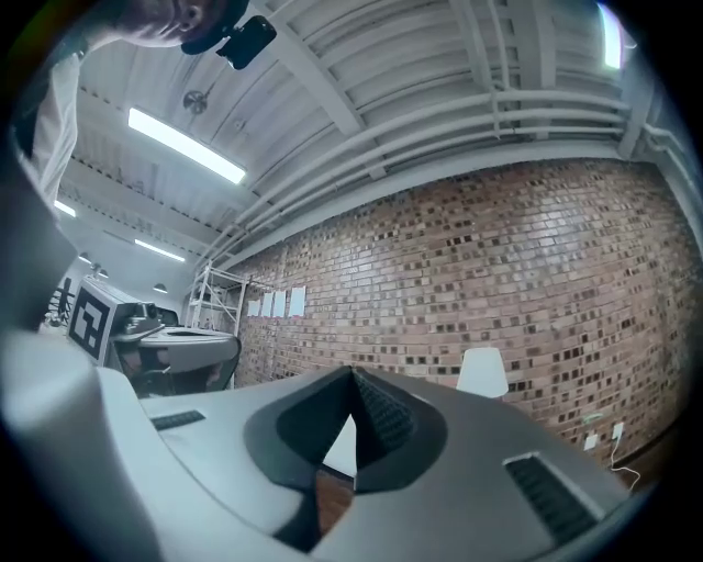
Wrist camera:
closer to viewer the point at (242, 189) vs the point at (330, 181):
point at (330, 181)
the point at (253, 229) → the point at (287, 374) length (m):
1.95
the point at (253, 229) or the point at (457, 350) in front:
point at (457, 350)
